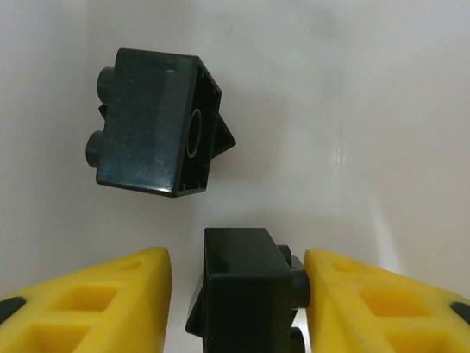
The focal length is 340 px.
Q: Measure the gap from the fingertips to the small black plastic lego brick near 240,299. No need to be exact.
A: 2 cm
